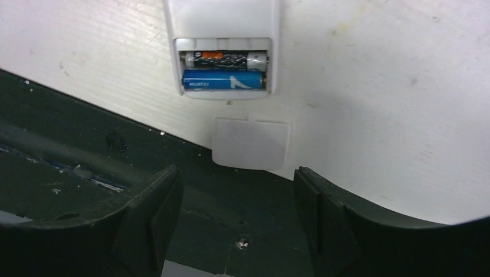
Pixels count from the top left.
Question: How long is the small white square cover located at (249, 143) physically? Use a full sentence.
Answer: In the real world, the longest dimension of the small white square cover located at (249, 143) is about 5.0 centimeters.

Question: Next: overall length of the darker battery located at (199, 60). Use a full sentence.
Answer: At full length, the darker battery located at (199, 60) measures close to 4.5 centimeters.

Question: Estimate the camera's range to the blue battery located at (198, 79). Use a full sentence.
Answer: In this image, the depth of the blue battery located at (198, 79) is roughly 13.3 centimeters.

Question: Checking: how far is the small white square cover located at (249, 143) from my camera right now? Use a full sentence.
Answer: From where the picture was taken, the small white square cover located at (249, 143) is about 16.7 centimeters away.

